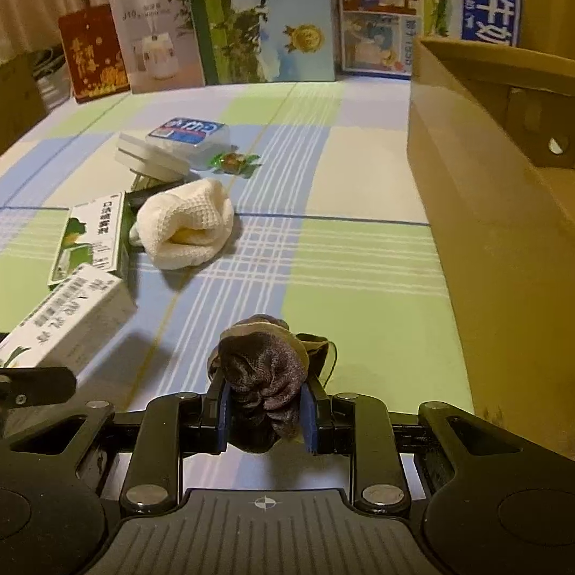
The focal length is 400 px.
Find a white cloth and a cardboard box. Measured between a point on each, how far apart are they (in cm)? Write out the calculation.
White cloth: at (183, 226), depth ≈ 27.9 cm
Cardboard box: at (535, 153), depth ≈ 33.8 cm
Gap in the image plane ≈ 35.5 cm
Depth gap = 33.8 - 27.9 = 5.9 cm
Total distance = √(gap in the image plane² + depth gap²) = √(35.5² + 5.9²) = 36.0 cm
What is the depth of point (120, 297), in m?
0.203
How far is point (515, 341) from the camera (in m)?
0.144
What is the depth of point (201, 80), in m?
0.571
